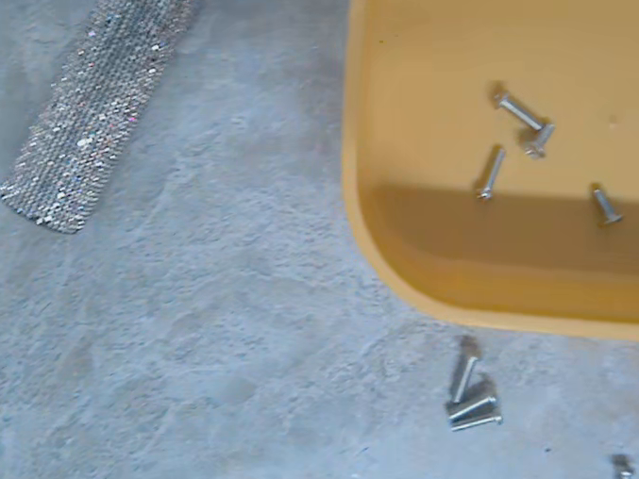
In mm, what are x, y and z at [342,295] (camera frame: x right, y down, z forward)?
(10, 23, 292)

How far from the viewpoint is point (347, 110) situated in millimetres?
224

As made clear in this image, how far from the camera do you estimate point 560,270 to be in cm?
28.4

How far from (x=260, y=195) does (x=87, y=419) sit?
12.3 cm

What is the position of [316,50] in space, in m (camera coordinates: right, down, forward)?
(-0.002, -0.083, 0.287)

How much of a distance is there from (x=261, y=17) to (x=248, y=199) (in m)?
0.080

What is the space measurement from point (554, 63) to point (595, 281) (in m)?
0.092

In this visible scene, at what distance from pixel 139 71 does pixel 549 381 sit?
21.9cm

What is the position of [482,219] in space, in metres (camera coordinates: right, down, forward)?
(0.073, -0.009, 0.284)

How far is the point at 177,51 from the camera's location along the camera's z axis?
0.951ft

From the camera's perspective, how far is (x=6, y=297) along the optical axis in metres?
0.298

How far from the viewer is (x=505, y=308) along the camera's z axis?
23.2cm

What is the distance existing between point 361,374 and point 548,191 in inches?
4.47

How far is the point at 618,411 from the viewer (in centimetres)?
28.9

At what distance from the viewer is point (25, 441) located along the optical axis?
301 millimetres

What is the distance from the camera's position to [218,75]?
0.290 meters

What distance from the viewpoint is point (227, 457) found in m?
0.298

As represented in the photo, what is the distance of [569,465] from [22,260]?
0.856ft
